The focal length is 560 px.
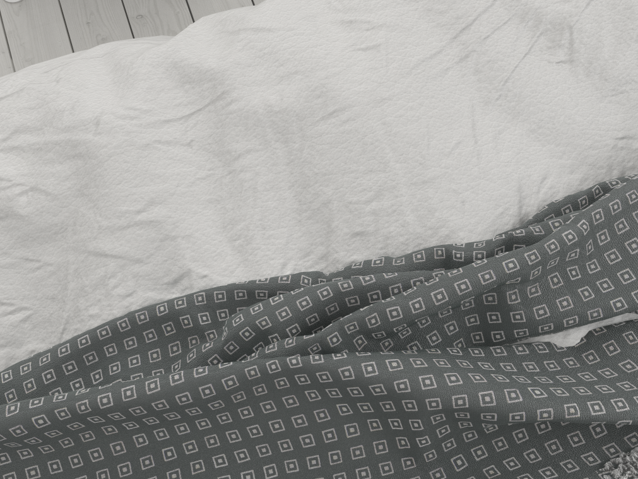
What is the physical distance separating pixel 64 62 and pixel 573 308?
0.71 m

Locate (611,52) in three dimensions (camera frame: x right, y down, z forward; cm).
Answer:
(34, -22, 66)

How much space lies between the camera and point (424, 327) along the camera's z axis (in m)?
0.55

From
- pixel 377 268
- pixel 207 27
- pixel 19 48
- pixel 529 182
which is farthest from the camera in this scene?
pixel 19 48

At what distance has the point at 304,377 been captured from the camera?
0.51 m

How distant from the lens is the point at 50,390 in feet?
1.91

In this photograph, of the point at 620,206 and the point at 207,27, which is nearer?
the point at 620,206

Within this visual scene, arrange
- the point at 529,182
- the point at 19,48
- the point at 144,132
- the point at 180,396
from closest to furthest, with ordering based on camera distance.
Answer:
1. the point at 180,396
2. the point at 529,182
3. the point at 144,132
4. the point at 19,48

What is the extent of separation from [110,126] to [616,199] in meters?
0.56

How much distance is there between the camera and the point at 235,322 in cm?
56

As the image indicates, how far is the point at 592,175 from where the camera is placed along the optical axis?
63cm

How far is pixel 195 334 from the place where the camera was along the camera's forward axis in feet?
1.93

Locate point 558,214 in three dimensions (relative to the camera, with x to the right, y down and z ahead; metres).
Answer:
(0.25, -0.03, 0.59)

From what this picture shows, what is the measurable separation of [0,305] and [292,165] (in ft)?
1.23

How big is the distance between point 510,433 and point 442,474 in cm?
8

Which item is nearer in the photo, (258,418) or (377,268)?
(258,418)

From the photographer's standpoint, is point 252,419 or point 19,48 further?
point 19,48

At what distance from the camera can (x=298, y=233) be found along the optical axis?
2.07 feet

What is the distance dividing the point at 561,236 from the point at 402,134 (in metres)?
0.20

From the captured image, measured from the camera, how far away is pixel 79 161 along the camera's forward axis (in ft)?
2.19

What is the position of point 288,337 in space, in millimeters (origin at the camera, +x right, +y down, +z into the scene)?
(-30, 97, 549)

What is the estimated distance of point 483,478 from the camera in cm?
51

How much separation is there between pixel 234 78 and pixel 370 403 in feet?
1.34
